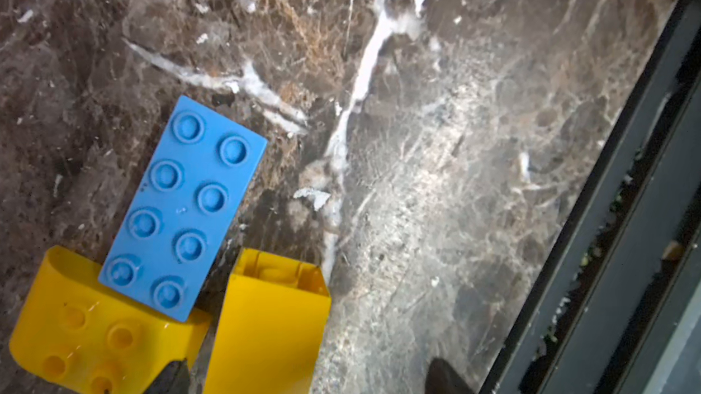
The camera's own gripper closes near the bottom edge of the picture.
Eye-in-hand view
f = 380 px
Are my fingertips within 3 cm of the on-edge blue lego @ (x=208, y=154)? no
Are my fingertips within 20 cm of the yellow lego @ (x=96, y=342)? yes
